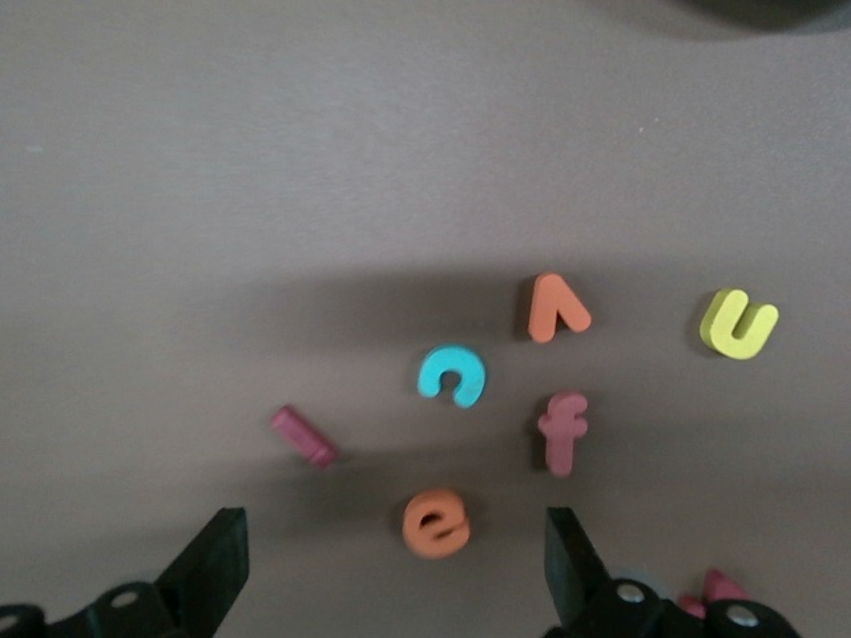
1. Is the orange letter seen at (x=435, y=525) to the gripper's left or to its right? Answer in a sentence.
With respect to the fingers, the orange letter seen at (x=435, y=525) is located on the right.
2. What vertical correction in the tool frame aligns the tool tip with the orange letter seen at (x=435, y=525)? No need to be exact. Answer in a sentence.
In the wrist view, the vertical jog that puts the tool tip in line with the orange letter seen at (x=435, y=525) is 22 mm down.
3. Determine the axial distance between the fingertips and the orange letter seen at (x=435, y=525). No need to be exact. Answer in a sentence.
For the fingertips to be even with the orange letter seen at (x=435, y=525), the arm must advance 39 mm.
